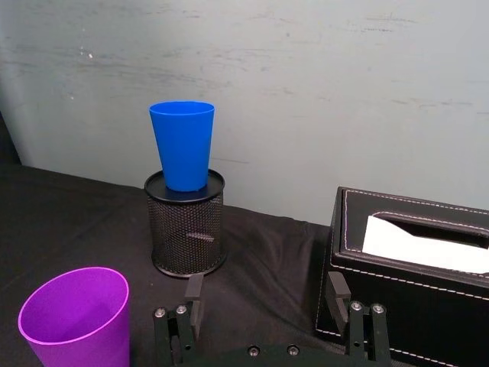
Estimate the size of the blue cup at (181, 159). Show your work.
Physical size: about 9.7 cm
Edge pixels: (181, 101), (181, 191)
Apparent size = 191 - 101 = 90 px
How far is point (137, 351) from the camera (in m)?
0.25
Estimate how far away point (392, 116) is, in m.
0.62
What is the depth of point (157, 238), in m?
0.32
